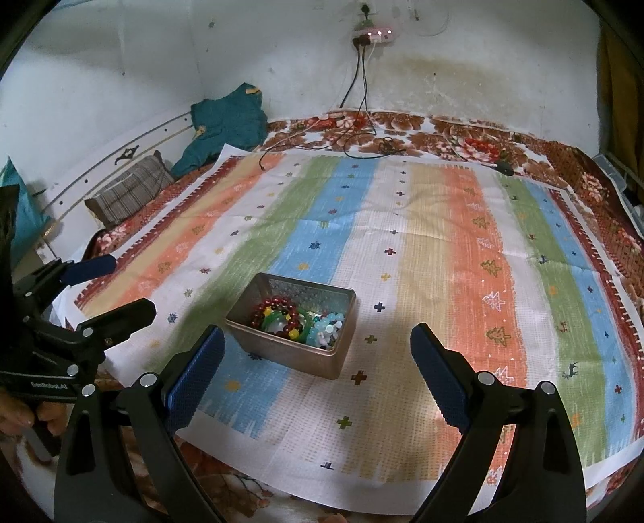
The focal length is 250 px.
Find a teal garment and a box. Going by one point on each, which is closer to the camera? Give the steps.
Teal garment: at (233, 120), depth ≈ 96.4 cm
Box: at (312, 297), depth ≈ 33.1 cm
Compare the depths: 33.1 < 96.4
Closer to the camera: box
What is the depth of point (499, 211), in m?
0.479
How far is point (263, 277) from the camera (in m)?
0.341
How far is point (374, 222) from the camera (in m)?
0.489
